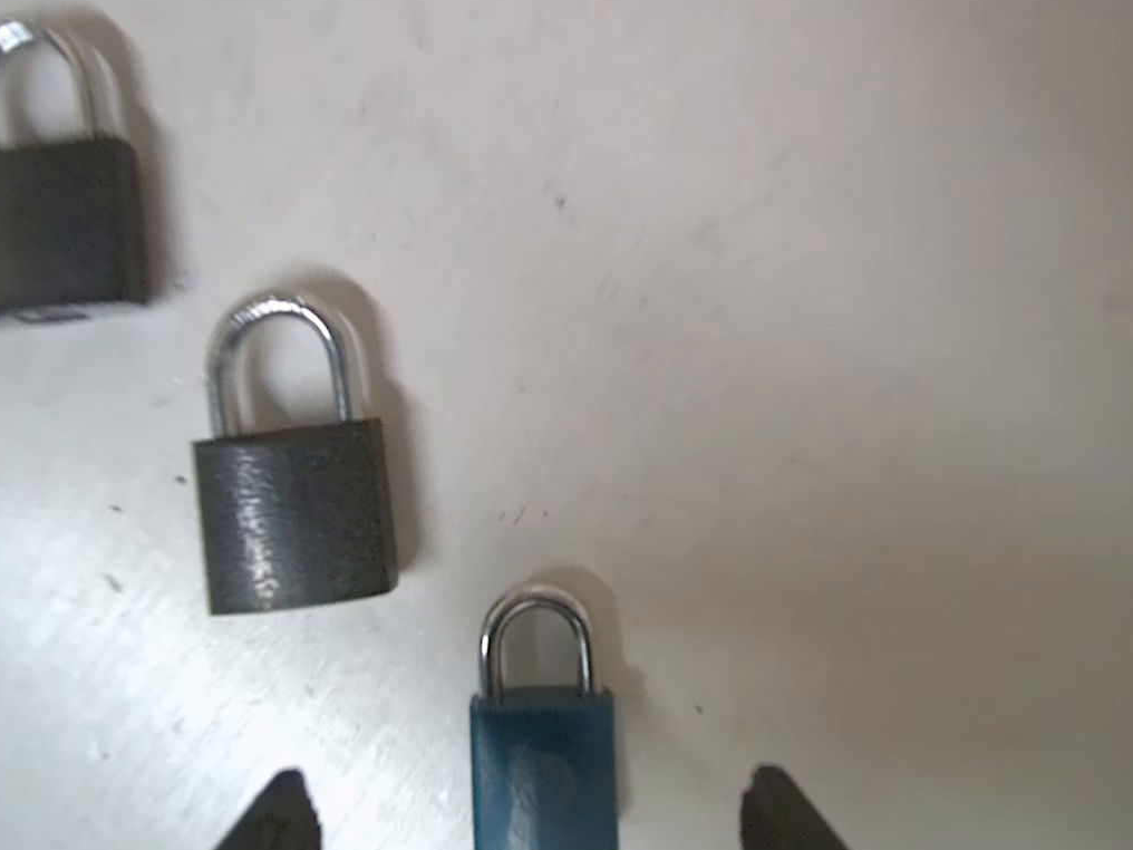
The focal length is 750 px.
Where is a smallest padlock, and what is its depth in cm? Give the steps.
Pixel: (48, 238)
Edge pixels: (30, 22), (55, 322)
Span in pixels = sqrt((55 - 30)**2 + (322 - 22)**2) = 301 px
Physical span ~ 5.3 cm
Depth = focal length * physical span / span in pixels = 750 * 5.3 / 301 = 13.2 cm
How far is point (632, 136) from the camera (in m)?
0.14
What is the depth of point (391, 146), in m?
0.14
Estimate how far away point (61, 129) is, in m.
0.14
